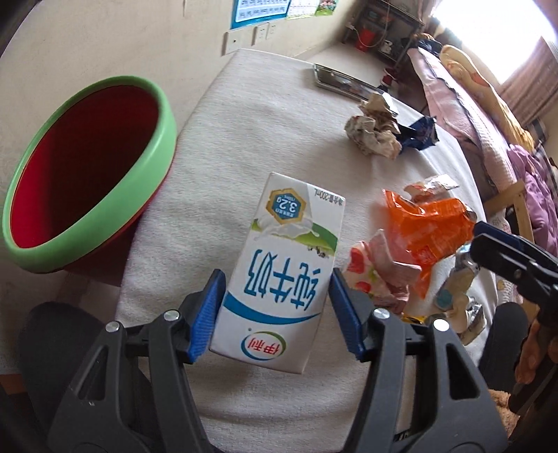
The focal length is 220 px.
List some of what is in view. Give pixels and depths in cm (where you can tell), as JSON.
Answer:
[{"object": "orange wrapper", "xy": [428, 222], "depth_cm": 17.9}, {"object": "white milk carton", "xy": [279, 275], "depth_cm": 10.8}, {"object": "bed", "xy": [488, 115]}]

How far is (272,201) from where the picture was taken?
12.4 centimetres

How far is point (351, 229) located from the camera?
0.194 m

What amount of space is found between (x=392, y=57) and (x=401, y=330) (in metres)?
2.695

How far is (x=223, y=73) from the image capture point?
250 millimetres

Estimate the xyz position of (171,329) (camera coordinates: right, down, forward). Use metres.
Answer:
(-0.040, 0.041, 0.066)

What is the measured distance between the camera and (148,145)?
0.142 meters

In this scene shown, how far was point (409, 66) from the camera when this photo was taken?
51.73 inches

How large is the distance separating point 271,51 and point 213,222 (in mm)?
981

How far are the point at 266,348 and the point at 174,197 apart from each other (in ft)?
0.454

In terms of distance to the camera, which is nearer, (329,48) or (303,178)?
(303,178)

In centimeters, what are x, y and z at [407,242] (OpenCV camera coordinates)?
(12.6, 2.2, 18.1)

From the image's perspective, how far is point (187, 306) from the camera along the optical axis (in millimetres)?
82

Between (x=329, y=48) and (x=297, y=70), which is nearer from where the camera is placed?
(x=297, y=70)

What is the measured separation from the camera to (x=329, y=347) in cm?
14.7

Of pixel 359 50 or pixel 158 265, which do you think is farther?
pixel 359 50

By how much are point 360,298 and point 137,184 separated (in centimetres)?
16.0

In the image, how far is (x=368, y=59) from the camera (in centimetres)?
160.3
